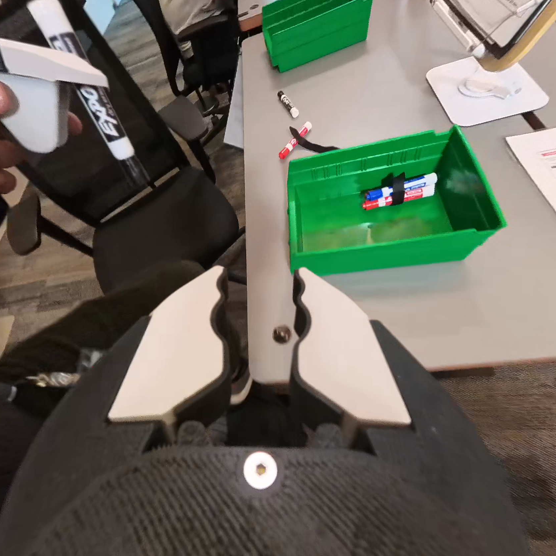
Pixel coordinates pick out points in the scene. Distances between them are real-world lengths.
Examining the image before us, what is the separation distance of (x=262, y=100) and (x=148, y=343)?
912 millimetres

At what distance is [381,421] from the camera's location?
0.064 meters

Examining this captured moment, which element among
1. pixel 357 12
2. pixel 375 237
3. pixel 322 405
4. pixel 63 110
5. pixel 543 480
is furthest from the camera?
pixel 543 480

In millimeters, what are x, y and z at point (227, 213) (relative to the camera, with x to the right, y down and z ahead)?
(-173, -210, 885)

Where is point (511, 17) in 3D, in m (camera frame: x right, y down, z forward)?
(0.343, -0.384, 0.433)

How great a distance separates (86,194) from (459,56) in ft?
3.889

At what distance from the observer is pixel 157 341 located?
0.265 ft

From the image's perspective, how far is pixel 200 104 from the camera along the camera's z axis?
2165mm

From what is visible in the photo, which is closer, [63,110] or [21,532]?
[21,532]

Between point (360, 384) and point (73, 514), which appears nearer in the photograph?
point (73, 514)

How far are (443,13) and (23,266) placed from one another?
255.8 cm

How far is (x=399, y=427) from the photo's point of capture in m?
0.063

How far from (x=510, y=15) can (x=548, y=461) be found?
112.7cm

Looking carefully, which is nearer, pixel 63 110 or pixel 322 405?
pixel 322 405

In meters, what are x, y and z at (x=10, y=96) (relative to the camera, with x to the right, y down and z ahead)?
(-0.167, -0.112, 0.160)

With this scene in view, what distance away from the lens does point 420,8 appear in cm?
83.5

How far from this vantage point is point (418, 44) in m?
0.759

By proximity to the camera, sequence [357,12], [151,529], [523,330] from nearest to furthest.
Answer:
[151,529]
[523,330]
[357,12]

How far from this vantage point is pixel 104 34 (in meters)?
3.748

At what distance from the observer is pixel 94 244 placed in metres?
0.956

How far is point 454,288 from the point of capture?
444 mm

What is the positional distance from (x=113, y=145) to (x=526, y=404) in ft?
4.220

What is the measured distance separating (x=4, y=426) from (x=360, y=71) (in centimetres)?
98.9
